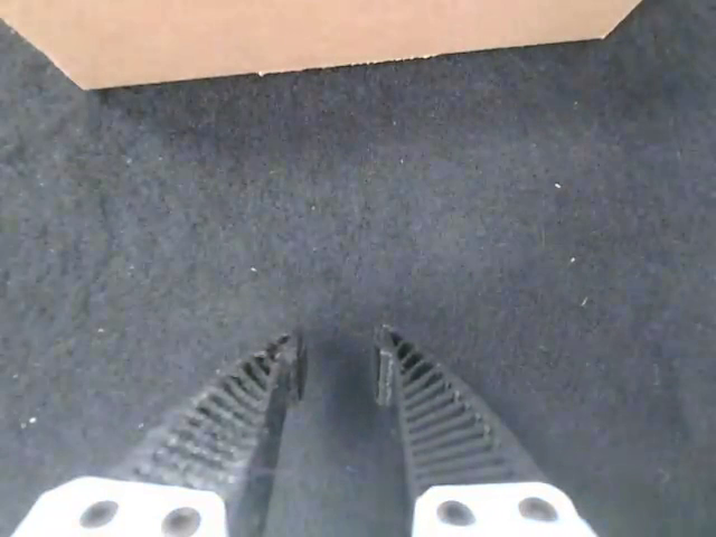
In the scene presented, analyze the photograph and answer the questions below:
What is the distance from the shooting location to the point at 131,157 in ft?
0.547

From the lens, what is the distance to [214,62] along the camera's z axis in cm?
16.0

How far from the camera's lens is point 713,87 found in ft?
0.597

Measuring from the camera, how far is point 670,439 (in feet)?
0.546

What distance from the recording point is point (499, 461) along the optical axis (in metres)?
0.090

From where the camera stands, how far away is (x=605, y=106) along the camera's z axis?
178 millimetres

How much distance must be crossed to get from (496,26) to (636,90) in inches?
2.29

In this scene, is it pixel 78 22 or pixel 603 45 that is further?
pixel 603 45

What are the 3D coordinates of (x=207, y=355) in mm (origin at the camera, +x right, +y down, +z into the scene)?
(-45, 29, 161)

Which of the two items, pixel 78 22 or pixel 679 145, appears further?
pixel 679 145

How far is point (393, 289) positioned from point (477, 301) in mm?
28

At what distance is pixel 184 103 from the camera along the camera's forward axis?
17.0cm

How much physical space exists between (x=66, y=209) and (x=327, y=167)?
0.276 feet

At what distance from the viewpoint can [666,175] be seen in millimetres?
177

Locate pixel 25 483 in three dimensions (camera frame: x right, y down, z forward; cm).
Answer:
(-9.8, 6.7, 15.2)

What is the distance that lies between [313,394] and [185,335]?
0.045 metres

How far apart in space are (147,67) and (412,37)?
0.083 meters

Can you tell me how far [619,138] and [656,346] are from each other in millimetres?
72

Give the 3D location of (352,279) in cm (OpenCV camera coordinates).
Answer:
(0.0, 0.6, 16.7)

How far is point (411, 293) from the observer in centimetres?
16.7
